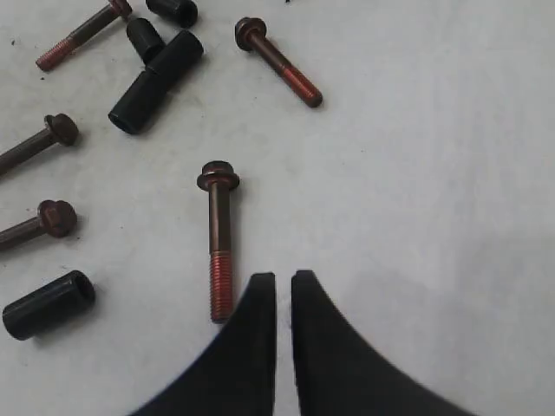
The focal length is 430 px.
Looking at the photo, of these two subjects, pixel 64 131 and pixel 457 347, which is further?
pixel 64 131

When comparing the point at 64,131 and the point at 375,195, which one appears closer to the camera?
the point at 375,195

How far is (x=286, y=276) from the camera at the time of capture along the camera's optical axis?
0.180m

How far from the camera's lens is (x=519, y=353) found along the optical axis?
0.498 ft

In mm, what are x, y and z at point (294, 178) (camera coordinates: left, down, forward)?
(-6, -7, 201)

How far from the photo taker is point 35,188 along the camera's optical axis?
22.7cm

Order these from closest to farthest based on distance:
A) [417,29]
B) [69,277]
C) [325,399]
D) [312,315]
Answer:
[325,399], [312,315], [69,277], [417,29]

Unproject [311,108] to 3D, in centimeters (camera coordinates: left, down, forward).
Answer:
(-1.6, -4.3, 21.7)

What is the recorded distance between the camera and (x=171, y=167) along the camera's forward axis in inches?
8.56

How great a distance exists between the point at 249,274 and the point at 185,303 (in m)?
0.030

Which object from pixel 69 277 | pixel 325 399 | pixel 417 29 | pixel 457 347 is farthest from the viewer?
pixel 417 29

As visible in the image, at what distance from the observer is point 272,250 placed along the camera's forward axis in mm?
187

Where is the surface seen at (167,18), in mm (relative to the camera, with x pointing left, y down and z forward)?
(70, -108, 265)

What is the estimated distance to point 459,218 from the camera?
7.01 inches

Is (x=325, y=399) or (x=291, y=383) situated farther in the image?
(x=291, y=383)

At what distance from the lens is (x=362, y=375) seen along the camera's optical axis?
0.070m

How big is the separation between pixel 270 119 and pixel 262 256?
7.4cm

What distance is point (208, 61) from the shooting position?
246 mm

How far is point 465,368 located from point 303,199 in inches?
3.61

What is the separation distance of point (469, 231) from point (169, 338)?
0.429 feet

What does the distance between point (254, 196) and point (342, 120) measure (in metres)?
0.057

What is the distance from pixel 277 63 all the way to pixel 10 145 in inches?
6.23

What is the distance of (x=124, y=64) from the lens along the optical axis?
0.257m
